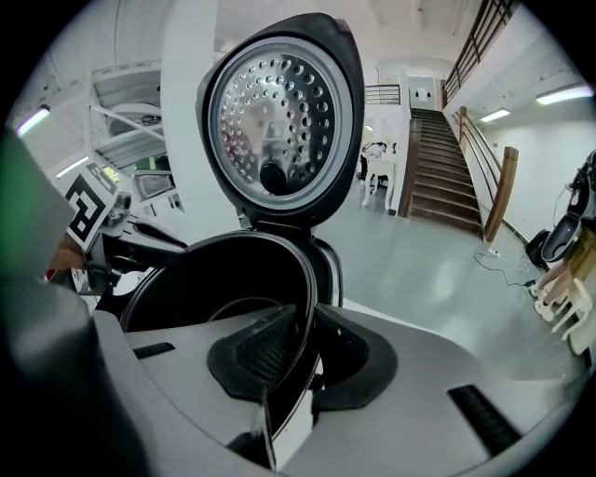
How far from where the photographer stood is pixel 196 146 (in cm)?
51.3

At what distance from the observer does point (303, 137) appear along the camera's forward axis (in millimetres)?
139

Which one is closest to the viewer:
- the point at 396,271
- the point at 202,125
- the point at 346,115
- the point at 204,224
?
the point at 346,115

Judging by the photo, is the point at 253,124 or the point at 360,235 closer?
the point at 253,124

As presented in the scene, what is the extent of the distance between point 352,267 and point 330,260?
1.159 meters

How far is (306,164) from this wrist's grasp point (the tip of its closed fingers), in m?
0.149

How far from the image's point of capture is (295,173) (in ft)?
0.562

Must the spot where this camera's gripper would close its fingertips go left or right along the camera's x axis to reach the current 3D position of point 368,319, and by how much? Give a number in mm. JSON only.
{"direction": "right", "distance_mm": 46}

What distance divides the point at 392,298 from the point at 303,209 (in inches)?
43.66

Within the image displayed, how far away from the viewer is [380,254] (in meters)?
1.301

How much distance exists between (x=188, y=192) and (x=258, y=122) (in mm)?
657

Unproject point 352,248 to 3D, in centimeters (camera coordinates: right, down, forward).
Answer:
(49.8, 11.7, 143.9)

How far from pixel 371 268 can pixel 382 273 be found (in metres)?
0.107

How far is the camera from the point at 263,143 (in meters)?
0.165

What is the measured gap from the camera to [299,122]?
0.426ft

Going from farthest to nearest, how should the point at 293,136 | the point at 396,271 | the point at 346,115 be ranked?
the point at 396,271
the point at 293,136
the point at 346,115

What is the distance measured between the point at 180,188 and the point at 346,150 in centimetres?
82.9

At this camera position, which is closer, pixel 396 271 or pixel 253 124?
pixel 253 124

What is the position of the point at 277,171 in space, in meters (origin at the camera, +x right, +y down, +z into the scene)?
(-0.039, -0.090, 0.181)

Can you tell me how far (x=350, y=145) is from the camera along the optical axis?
0.115 metres

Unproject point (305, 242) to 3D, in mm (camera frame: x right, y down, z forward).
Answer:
(1, 8, 198)

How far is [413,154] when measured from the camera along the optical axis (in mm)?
1299

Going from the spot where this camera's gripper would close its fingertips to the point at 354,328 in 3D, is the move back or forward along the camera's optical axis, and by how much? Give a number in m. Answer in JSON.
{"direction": "back", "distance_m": 0.039}

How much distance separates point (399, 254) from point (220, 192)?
1.574m

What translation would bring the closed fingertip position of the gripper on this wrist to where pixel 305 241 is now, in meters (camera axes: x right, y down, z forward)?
(0.008, -0.046, 0.094)

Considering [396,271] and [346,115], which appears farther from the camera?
[396,271]

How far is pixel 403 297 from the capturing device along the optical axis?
0.897 m
